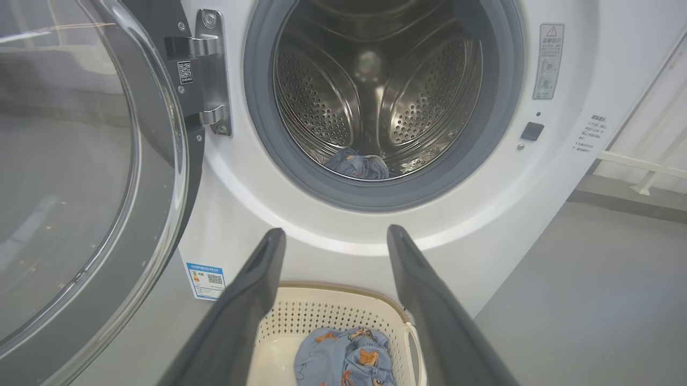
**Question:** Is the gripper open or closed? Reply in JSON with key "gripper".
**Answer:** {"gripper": "open"}

**Question:** dist the basket at (333, 316) to pixel (147, 195), in centimetres?
**Answer:** 40.2 cm

**Question:** From where this photo was taken, how far away is pixel (489, 321), in centimetres?
**Answer:** 60.4 cm

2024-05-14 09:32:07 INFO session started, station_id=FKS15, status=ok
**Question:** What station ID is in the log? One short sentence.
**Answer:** The station ID is FKS15.

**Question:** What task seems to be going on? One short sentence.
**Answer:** Laundry is being moved between a basket and a washing machine.

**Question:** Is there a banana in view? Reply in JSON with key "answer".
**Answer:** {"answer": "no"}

